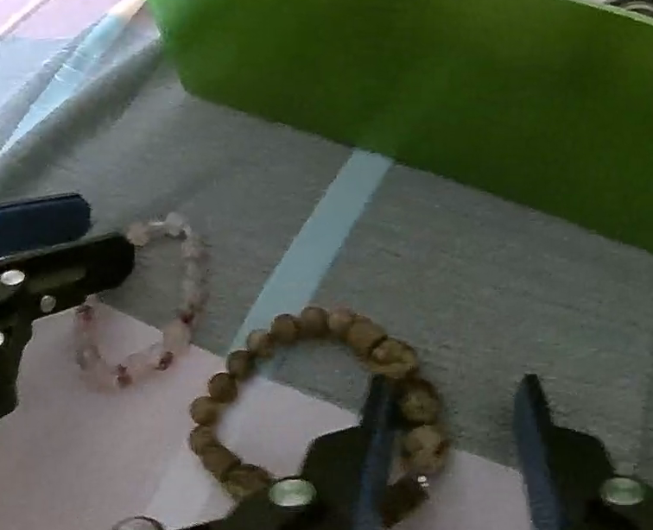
Can you see whether pixel 620,403 or pixel 120,249 is farther from the camera?
Answer: I'd go with pixel 120,249.
Can you see whether pixel 60,17 or pixel 630,494 is farther from the camera?
Answer: I'd go with pixel 60,17.
Can you see whether pixel 115,179 or pixel 298,59 is farther from the camera?
Answer: I'd go with pixel 115,179.
Guess how far pixel 454,151 is from the lens. (Unit: metres)
Answer: 0.156 m or so.
Please give distance of pixel 298,59 from pixel 630,494. (Unit: metres)
Answer: Looks like 0.151 m.
Between pixel 115,179 and pixel 620,403, what's the distance? (Unit: metres)
Answer: Around 0.196 m.
